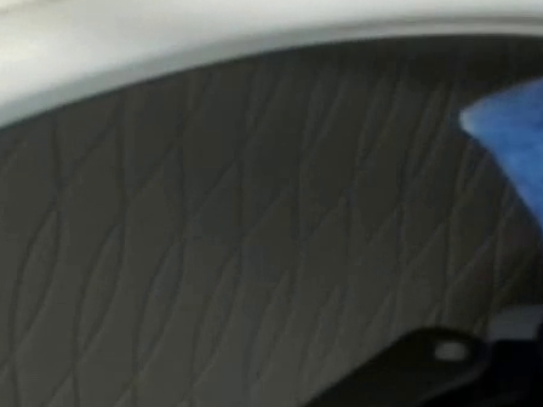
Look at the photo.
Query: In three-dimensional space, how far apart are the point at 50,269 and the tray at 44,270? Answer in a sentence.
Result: distance from the point at 50,269 to the tray at 44,270 is roughly 0.1 cm
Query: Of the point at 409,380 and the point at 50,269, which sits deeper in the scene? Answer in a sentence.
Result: Between the point at 409,380 and the point at 50,269, the more distant from the lens is the point at 50,269.
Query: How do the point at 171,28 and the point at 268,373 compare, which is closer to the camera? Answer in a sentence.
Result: For the point at 171,28 versus the point at 268,373, closer to the camera is the point at 171,28.
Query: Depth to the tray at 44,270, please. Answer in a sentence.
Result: Measured from the camera, the tray at 44,270 is 16.7 cm away.
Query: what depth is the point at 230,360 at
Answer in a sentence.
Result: The point at 230,360 lies at roughly 17.8 cm from the camera.
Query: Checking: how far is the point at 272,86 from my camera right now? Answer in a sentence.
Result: In this image, the depth of the point at 272,86 is roughly 15.9 cm.
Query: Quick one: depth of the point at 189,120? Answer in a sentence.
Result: The depth of the point at 189,120 is 16.0 cm.
